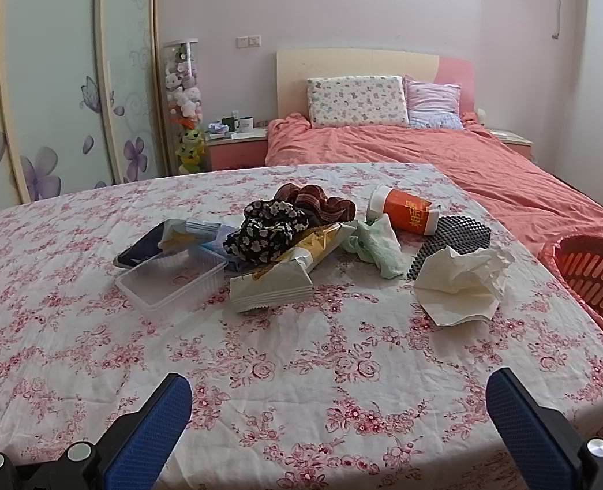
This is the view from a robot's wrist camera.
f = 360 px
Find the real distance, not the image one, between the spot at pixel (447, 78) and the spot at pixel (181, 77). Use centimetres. 192.7 centimetres.
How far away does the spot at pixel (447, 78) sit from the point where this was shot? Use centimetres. 234.2 centimetres.
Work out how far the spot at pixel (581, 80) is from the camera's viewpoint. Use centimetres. 220.5 centimetres.
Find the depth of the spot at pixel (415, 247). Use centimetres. 39.2 centimetres.
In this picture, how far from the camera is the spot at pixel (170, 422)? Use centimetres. 9.4 centimetres.
